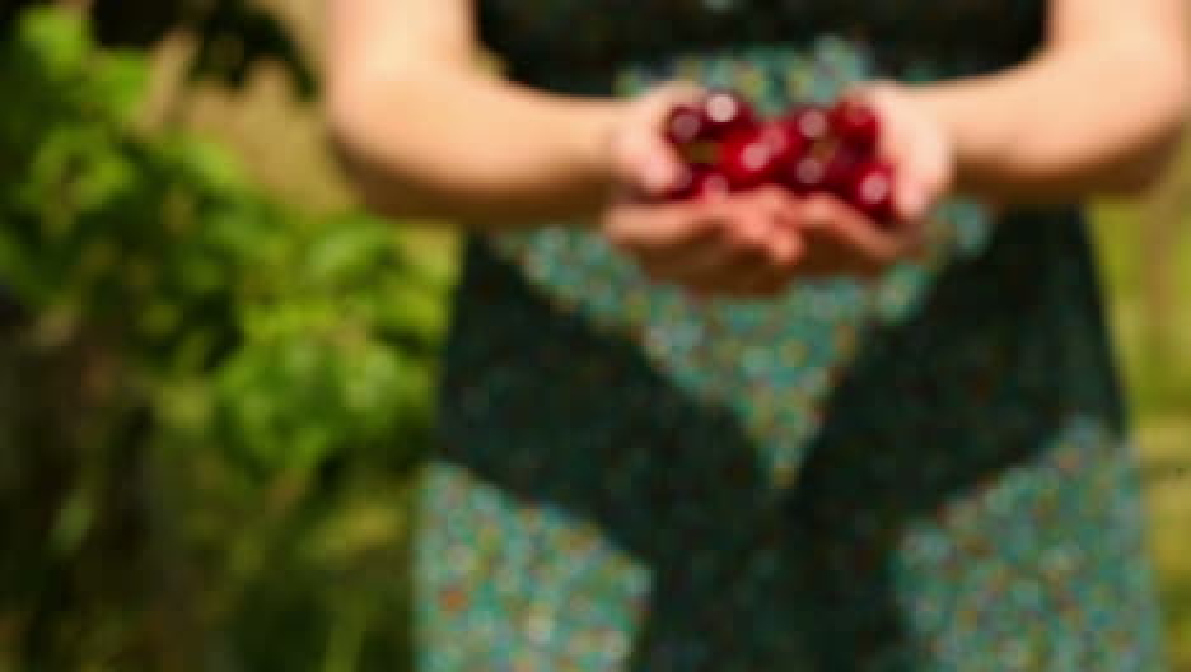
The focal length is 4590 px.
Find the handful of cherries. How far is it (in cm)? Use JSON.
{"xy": [782, 151], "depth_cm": 219.8}
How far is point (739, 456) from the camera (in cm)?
246.5
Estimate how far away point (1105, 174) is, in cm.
233.3
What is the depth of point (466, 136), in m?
2.335
